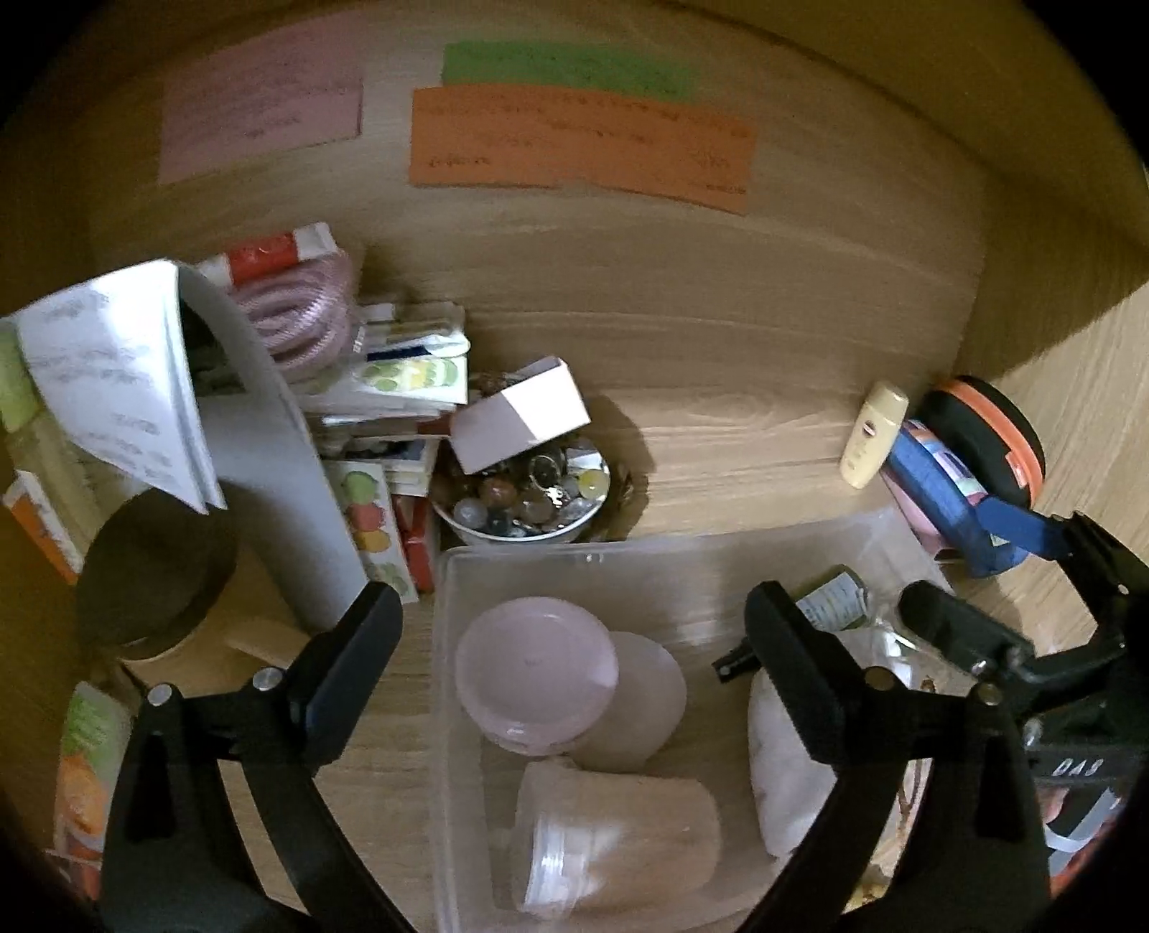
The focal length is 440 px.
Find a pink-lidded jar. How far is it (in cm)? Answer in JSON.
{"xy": [536, 678], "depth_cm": 14.0}
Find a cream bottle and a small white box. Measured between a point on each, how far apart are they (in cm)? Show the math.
Cream bottle: pixel (873, 438), depth ≈ 32.6 cm
Small white box: pixel (521, 420), depth ≈ 22.0 cm
Gap in the image plane ≈ 29.1 cm
Depth gap = 32.6 - 22.0 = 10.6 cm
Straight-line distance = √(gap in the image plane² + depth gap²) = √(29.1² + 10.6²) = 31.0 cm
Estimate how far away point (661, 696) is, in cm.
17.4
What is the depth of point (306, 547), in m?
0.175
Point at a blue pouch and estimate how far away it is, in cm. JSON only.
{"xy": [941, 495], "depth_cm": 27.3}
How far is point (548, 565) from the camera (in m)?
0.190
